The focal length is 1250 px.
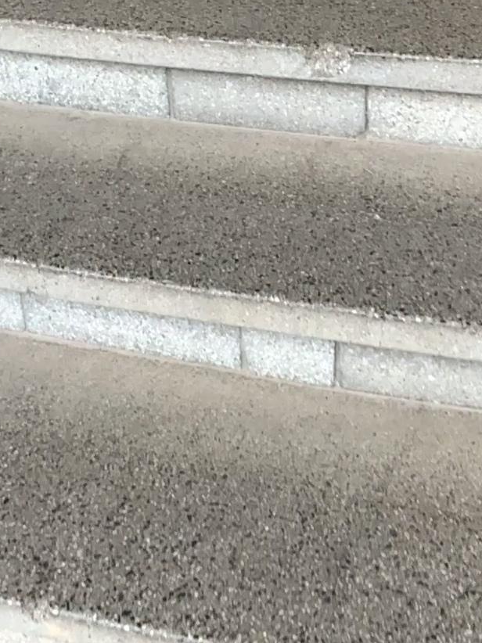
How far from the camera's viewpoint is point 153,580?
1222 millimetres

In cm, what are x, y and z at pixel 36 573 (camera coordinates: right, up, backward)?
(-19, -24, -124)

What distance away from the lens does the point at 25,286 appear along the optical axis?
1474mm

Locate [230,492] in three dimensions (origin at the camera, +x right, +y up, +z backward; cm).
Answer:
(-1, -17, -130)

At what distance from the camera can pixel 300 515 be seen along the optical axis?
127cm

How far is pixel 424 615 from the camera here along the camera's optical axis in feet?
3.83

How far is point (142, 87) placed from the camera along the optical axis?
1.66m

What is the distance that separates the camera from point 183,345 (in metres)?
1.46

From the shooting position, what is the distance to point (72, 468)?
4.43 feet

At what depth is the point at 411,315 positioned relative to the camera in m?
1.30

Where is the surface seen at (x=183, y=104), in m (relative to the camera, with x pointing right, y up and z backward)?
(-0.08, 0.29, -1.64)

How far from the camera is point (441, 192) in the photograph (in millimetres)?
1470

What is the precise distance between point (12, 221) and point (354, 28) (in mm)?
483
